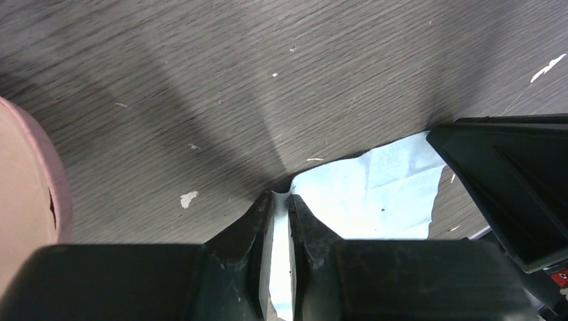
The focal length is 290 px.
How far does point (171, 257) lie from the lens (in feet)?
0.11

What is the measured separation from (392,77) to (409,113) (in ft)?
0.09

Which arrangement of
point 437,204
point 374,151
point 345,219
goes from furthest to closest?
point 437,204, point 345,219, point 374,151

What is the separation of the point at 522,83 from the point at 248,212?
19.4cm

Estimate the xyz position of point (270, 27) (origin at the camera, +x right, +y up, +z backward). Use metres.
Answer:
(-0.005, 0.050, -0.107)

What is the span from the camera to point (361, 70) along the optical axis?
132 millimetres

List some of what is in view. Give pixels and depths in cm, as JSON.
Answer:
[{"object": "blue cloth", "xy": [375, 194], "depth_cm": 18.4}]

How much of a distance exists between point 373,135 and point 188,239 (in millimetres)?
111

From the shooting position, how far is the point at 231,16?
0.10 meters

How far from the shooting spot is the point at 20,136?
0.251 feet

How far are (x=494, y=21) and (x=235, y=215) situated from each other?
166 millimetres

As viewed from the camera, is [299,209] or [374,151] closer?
[299,209]

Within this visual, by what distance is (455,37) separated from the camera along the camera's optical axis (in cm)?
14.3

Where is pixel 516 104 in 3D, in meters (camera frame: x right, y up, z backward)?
(0.156, 0.039, -0.192)

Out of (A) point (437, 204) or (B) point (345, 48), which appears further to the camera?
(A) point (437, 204)

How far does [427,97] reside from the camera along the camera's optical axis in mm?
157

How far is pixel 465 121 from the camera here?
16.5 centimetres

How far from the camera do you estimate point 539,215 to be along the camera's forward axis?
0.412 feet
